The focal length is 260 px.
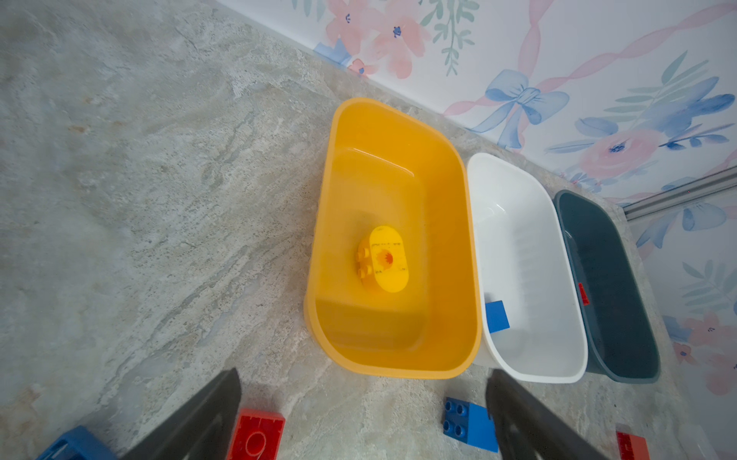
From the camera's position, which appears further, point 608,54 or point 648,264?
point 648,264

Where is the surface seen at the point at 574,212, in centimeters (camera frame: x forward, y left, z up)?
(42.9, -35.4, 3.7)

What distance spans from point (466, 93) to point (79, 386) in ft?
1.763

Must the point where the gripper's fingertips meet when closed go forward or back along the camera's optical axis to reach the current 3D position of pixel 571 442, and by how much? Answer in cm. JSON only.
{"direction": "back", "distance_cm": 3.3}

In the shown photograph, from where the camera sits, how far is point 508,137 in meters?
0.498

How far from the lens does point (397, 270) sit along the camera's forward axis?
253mm

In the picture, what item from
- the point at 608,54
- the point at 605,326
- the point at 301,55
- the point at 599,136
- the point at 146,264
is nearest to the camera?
the point at 146,264

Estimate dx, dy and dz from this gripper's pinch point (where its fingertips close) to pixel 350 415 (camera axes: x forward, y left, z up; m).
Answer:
(0.133, 0.010, -0.097)

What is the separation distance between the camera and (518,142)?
1.674 ft

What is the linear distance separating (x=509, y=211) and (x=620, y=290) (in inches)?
8.14

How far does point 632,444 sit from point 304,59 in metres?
0.659

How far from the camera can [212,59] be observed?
0.924 ft

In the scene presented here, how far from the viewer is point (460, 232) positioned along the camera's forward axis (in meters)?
0.279

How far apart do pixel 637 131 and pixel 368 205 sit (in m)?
0.546

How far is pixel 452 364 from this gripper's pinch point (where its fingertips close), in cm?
15.3

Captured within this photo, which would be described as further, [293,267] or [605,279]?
[605,279]

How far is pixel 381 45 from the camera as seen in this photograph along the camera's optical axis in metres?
0.366

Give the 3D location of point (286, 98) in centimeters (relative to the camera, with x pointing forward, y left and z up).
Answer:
(30.7, 9.1, 15.3)

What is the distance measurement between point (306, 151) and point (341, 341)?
0.195 metres

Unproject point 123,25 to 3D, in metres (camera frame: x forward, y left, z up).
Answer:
(0.252, 0.234, 0.193)

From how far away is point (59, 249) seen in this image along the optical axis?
0.597 feet

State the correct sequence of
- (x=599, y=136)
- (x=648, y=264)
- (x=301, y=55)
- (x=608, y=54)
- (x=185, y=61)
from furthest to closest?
(x=648, y=264) → (x=599, y=136) → (x=608, y=54) → (x=301, y=55) → (x=185, y=61)

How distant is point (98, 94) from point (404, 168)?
0.309m

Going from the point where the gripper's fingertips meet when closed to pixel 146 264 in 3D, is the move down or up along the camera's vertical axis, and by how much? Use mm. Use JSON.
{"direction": "up", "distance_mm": 30}

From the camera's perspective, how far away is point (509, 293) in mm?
361

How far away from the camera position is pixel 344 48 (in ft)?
1.224

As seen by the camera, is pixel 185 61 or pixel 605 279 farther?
pixel 605 279
